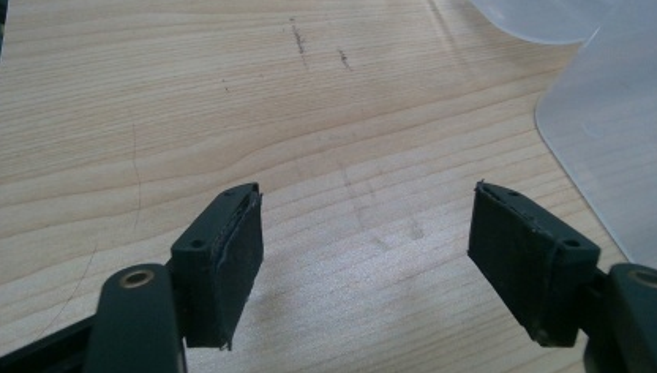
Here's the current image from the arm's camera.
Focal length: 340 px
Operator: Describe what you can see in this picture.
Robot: Two dark gripper fingers are held open over a light wood-grain surface with some scratches and dark marks, and translucent plastic items sit at the upper right.
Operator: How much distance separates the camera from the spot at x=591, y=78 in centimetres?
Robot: About 13.5 cm.
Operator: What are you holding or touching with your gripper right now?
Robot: Nothing, the gripper is open and empty.
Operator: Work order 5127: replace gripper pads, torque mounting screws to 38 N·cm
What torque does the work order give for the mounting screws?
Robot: 38 N·cm
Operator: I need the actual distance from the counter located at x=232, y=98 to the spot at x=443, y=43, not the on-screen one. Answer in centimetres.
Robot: approx 11.6 cm
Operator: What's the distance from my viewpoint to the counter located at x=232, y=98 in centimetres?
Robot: The camera is 16.3 cm from the counter located at x=232, y=98.
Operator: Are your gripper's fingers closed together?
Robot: No, they're apart.
